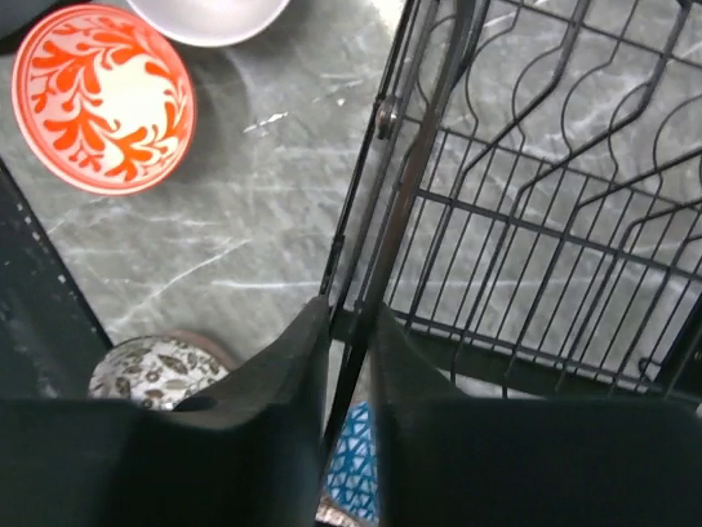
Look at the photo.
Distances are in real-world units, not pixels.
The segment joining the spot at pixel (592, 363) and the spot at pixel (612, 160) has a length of 169 millimetres.
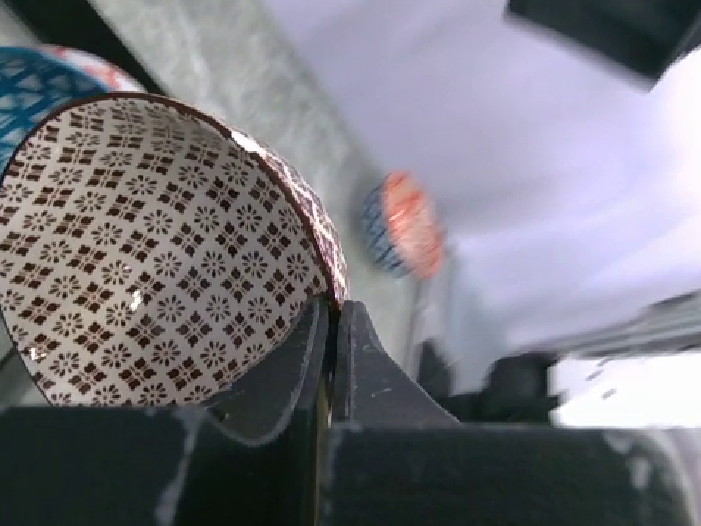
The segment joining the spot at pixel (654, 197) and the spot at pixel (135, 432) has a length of 772 millimetres.
